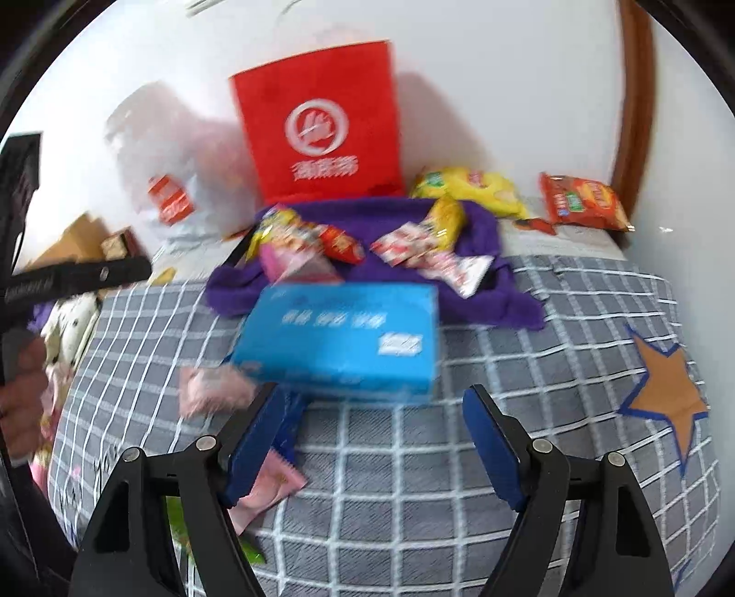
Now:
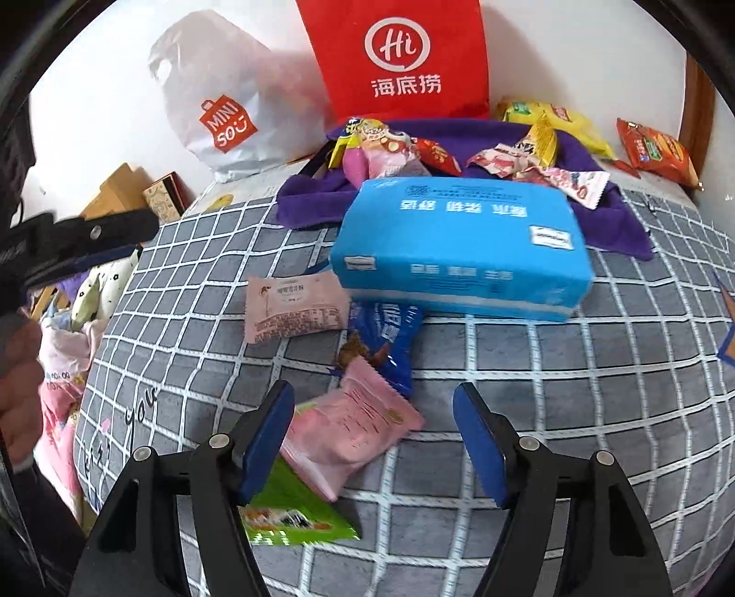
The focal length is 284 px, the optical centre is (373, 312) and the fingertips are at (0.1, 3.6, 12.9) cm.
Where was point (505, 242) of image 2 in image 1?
[357, 352]
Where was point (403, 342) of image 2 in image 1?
[290, 423]
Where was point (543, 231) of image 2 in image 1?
[394, 338]
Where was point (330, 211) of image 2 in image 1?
[243, 306]
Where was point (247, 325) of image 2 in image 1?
[181, 404]
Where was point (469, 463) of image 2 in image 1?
[337, 513]
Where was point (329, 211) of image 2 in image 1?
[242, 305]
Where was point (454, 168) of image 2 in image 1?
[354, 257]
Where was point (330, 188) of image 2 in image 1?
[248, 279]
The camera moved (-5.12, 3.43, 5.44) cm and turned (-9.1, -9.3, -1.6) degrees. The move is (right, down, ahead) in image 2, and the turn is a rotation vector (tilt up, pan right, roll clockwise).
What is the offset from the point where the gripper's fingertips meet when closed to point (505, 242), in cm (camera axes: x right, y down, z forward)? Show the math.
In image 1: (357, 352)
Lens distortion: too large to triangulate
Estimated depth ≈ 13.8 cm
Right of the camera ≈ 7.2 cm
Down from the camera ≈ -3.8 cm
Offset = (right, down, depth) − fingertips = (7.2, -3.8, 13.8) − (0.1, 3.6, 12.9) = (7.1, -7.4, 0.9) cm
Between the fingers? no
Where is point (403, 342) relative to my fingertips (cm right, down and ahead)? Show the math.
In image 1: (290, 423)
Lens distortion: too large to triangulate
Estimated depth ≈ 16.7 cm
Right of the camera = (x − centre x) × depth / focal length = (403 − 373) × 16.7 / 284 = 1.8 cm
Down from the camera = (y − centre y) × depth / focal length = (342 − 312) × 16.7 / 284 = 1.8 cm
Offset = (right, down, depth) − fingertips = (1.8, 1.8, 16.7) − (0.1, 3.6, 12.9) = (1.7, -1.8, 3.8) cm
Between the fingers? no
